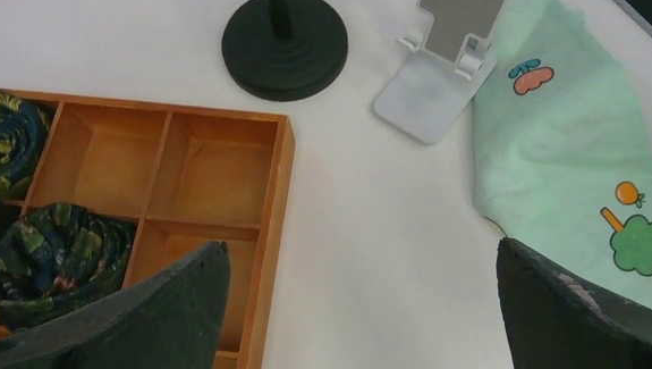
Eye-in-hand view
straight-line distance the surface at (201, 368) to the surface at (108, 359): 46 mm.
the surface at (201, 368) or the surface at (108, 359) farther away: The surface at (201, 368).
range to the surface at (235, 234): 368 mm.
